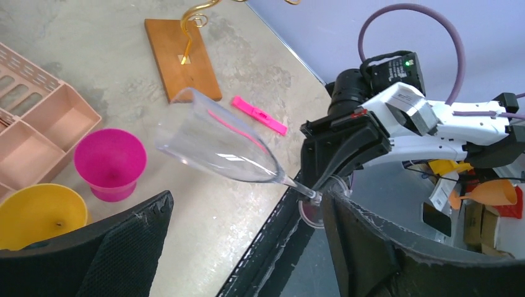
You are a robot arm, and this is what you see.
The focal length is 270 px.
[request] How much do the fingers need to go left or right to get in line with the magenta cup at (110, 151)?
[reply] 22.8 cm left to line up with the magenta cup at (110, 151).
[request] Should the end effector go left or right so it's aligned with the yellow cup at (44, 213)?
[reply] Confirmed: left.
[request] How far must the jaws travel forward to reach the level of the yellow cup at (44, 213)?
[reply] 9.6 cm ahead.
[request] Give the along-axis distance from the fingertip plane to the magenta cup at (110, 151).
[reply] Approx. 18.7 cm.
